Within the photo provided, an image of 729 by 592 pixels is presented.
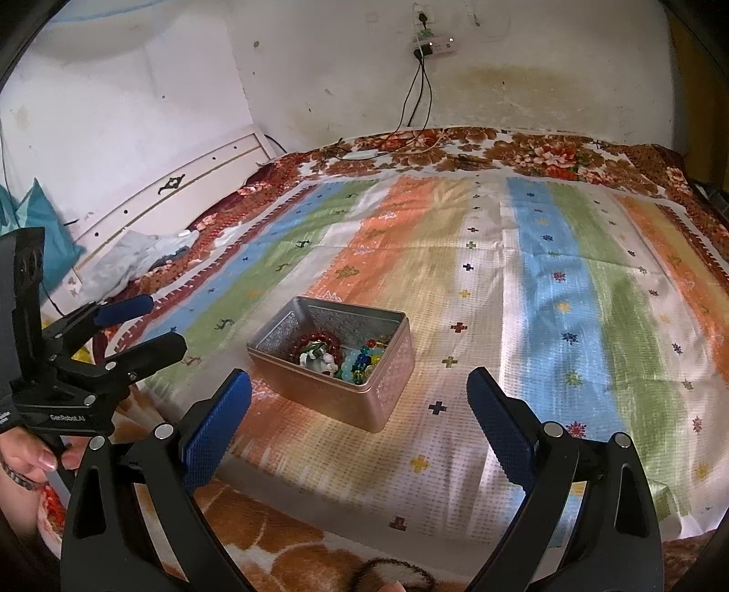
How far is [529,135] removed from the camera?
30.39 inches

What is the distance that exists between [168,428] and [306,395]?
0.186m

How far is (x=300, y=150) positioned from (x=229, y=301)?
3.645ft

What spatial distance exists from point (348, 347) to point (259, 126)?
143.2cm

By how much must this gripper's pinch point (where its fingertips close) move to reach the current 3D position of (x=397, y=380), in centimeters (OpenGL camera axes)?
(2.9, -3.7, -11.3)

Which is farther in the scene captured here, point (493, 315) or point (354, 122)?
point (354, 122)

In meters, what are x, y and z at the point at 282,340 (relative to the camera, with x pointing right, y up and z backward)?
(-0.090, -0.047, -0.301)

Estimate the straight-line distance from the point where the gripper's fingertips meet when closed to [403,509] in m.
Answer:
0.134

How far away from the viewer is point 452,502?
16.2cm

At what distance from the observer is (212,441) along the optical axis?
2.88 inches

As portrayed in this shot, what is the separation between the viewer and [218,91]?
949 mm

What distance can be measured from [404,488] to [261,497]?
0.125 metres

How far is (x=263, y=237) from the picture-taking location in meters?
0.655

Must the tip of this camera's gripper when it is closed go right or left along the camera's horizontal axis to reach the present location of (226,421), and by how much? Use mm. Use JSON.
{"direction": "left", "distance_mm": 50}

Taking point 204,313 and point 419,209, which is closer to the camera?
point 204,313

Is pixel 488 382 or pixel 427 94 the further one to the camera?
pixel 427 94

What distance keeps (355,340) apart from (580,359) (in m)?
0.254

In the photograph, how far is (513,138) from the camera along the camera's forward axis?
787 millimetres

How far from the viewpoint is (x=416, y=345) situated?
0.307m

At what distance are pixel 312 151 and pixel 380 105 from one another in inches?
15.07

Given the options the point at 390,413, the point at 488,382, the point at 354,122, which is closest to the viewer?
the point at 488,382

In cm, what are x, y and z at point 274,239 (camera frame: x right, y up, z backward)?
(-20.8, 13.9, -62.6)

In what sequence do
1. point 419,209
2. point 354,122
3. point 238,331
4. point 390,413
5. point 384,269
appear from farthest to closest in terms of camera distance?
point 354,122, point 419,209, point 384,269, point 238,331, point 390,413

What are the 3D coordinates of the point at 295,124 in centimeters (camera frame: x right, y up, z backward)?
(-33.3, 85.5, -116.0)

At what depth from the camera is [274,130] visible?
122.0 cm

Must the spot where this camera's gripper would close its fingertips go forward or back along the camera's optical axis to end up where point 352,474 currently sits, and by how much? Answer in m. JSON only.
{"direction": "forward", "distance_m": 0.069}

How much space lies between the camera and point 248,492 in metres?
0.194
